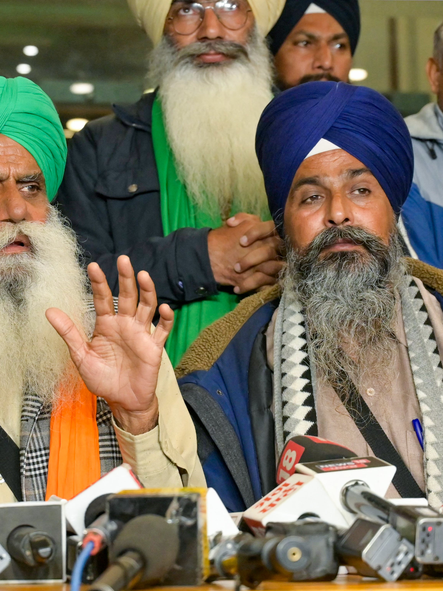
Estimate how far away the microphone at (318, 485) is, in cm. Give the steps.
Edge pixels: (243, 517), (394, 467)
Actual size across the line of sight ≈ 16.9 cm
Apparent size = √((394 − 243)² + (517 − 467)²) = 159 px
Focal length ≈ 2900 px
Depth = focal length × actual size / apparent size = 2900 × 16.9 / 159 = 308.2 cm
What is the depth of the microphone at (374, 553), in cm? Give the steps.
Edge pixels: (346, 531), (402, 573)
Actual size across the line of sight ≈ 7.2 cm
Apparent size = √((402 − 346)² + (573 − 531)²) = 70 px
Depth = focal length × actual size / apparent size = 2900 × 7.2 / 70 = 298.3 cm
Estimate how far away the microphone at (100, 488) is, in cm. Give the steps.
Edge pixels: (68, 524), (133, 472)
Actual size across the line of sight ≈ 8.8 cm
Apparent size = √((133 − 68)² + (524 − 472)²) = 83 px
Depth = focal length × actual size / apparent size = 2900 × 8.8 / 83 = 307.5 cm
